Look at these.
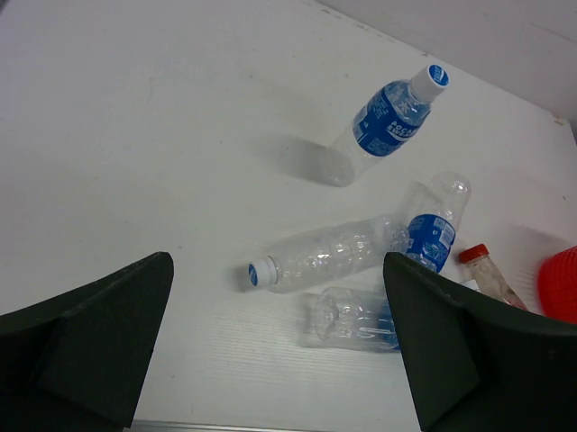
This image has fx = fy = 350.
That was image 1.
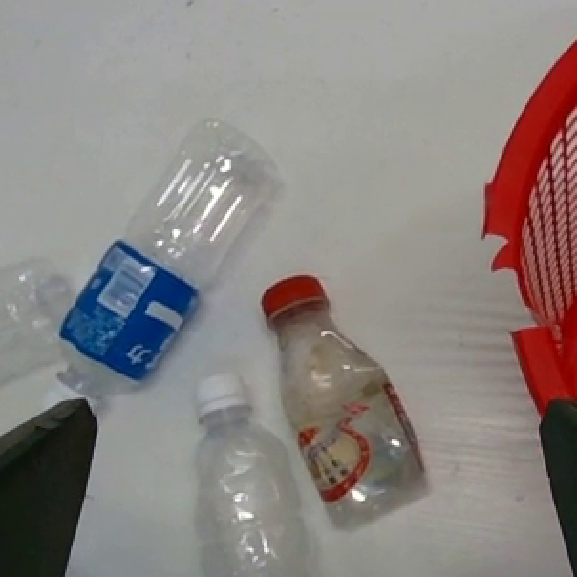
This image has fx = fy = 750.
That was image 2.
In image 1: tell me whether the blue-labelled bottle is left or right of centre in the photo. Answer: right
